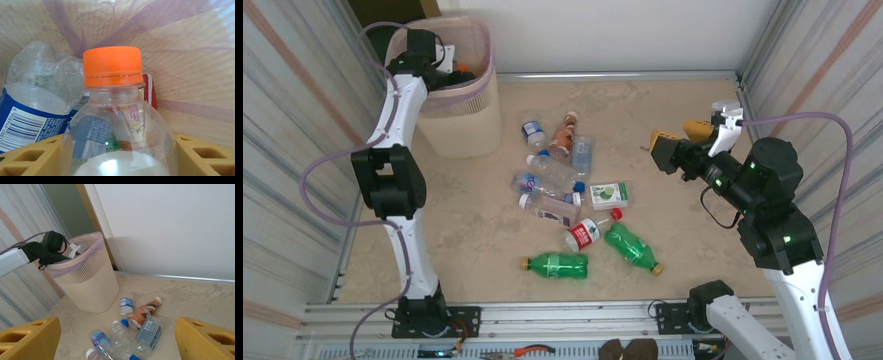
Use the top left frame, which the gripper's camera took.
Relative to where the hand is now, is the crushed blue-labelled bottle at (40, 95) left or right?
It's left for the crushed blue-labelled bottle at (40, 95).
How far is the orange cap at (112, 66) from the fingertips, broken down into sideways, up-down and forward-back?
Go 0 cm to the left, 5 cm up and 0 cm back.
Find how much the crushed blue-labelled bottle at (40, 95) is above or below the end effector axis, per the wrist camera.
That's 2 cm up, gripper frame.
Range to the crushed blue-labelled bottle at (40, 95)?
About 11 cm from the camera.
